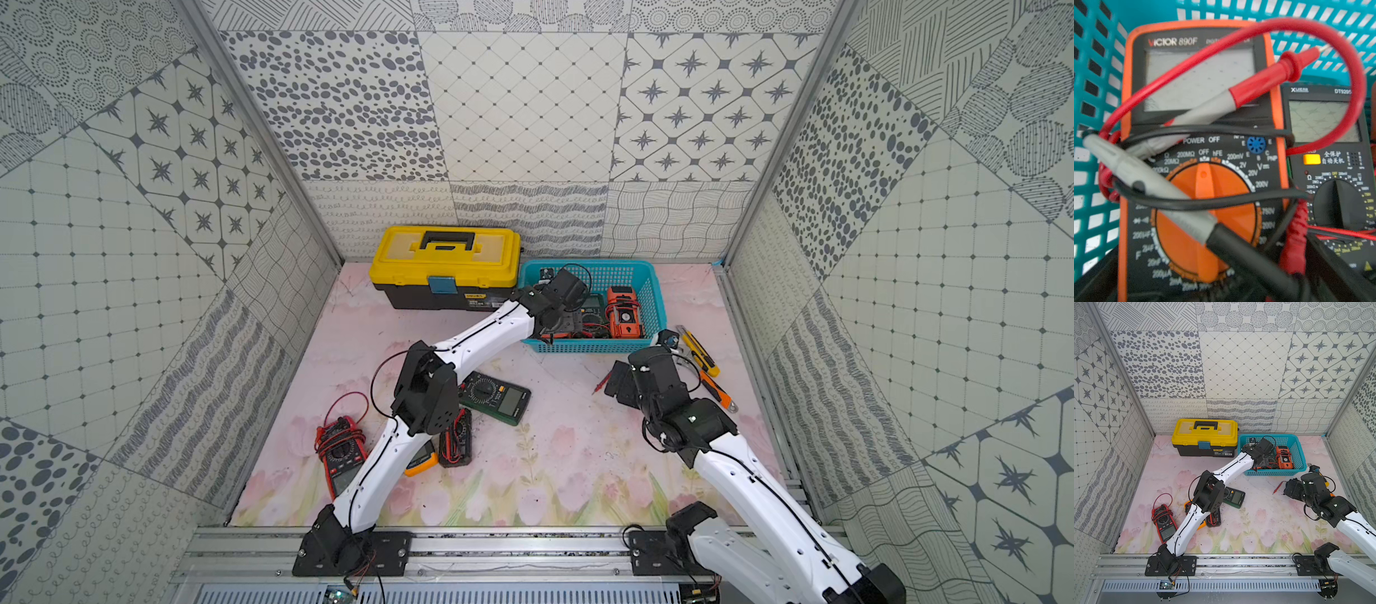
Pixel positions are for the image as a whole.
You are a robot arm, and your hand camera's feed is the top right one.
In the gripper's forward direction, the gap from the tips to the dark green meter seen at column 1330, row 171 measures 5.9 cm.
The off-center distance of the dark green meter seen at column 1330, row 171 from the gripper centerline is 9.4 cm right.
